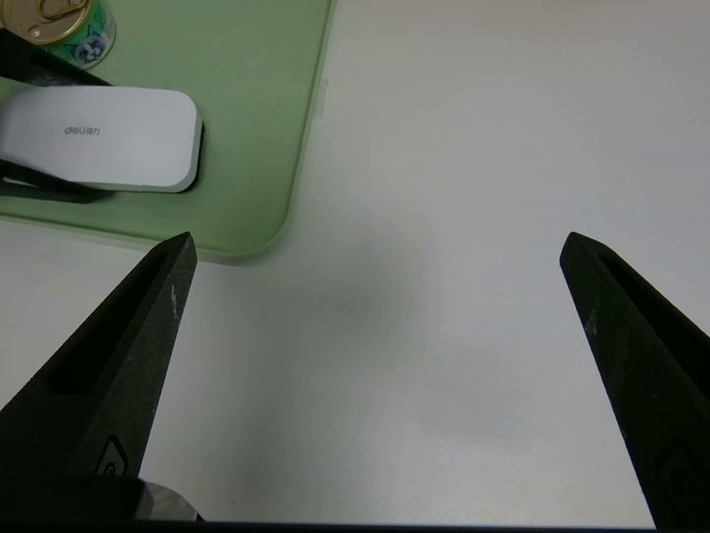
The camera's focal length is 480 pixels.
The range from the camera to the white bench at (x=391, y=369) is 293 millimetres.
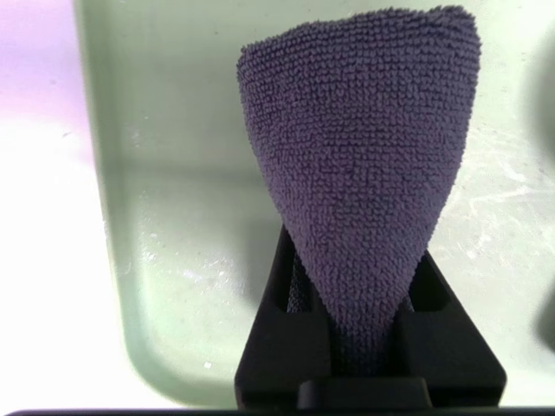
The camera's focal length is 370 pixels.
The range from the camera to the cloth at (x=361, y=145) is 69 millimetres.
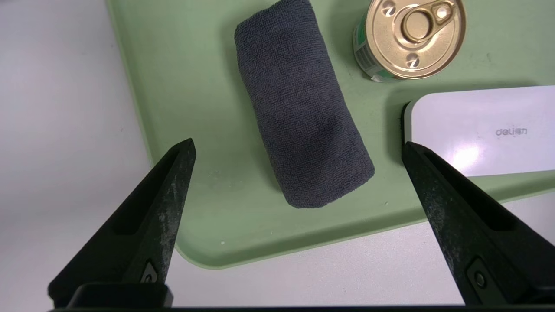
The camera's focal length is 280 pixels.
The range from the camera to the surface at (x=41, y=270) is 217 millimetres.
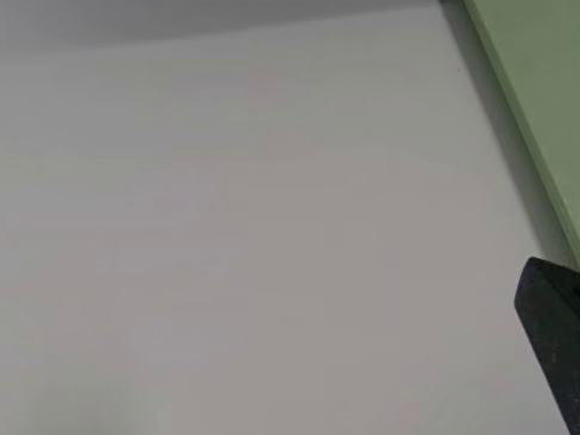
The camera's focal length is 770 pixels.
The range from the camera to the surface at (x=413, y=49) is 395 millimetres.
